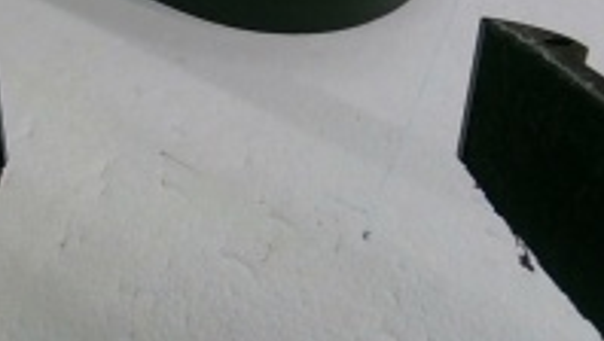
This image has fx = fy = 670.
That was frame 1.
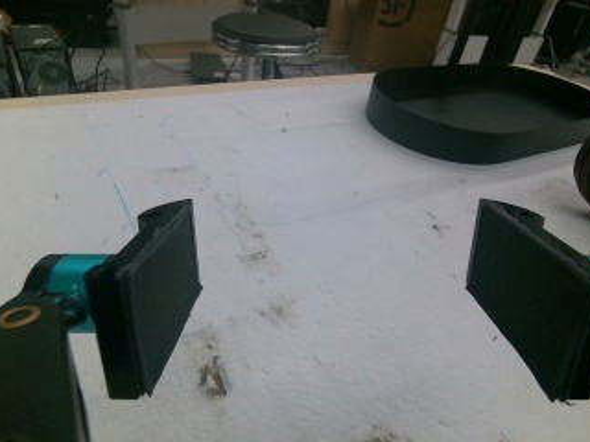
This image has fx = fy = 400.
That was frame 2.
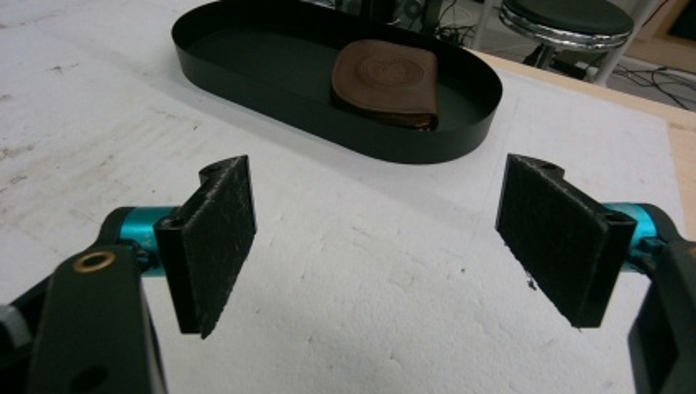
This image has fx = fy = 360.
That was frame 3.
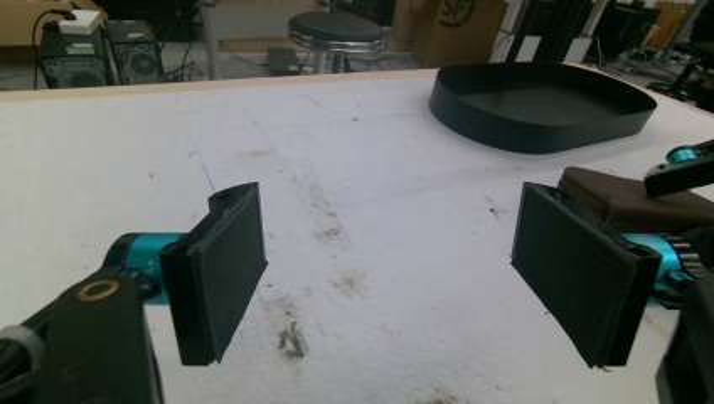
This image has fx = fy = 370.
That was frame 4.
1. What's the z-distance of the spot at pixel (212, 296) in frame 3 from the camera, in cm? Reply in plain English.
The depth is 8.2 cm.
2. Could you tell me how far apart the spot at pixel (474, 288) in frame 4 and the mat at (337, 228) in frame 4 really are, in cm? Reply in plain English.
About 8.6 cm, straight-line.
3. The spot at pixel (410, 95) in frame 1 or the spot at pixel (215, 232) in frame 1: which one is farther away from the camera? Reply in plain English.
It would be the spot at pixel (410, 95) in frame 1.
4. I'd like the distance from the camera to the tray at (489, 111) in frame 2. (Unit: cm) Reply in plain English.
45.2 cm, roughly.
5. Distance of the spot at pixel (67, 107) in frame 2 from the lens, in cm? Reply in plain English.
Close to 33.2 cm.
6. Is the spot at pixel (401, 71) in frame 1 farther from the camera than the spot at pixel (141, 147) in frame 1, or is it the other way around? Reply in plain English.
the spot at pixel (401, 71) in frame 1
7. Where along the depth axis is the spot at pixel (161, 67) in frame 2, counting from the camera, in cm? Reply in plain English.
That's 225.1 cm.
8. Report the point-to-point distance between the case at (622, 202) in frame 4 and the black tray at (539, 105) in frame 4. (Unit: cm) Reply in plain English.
That's roughly 26.3 cm.
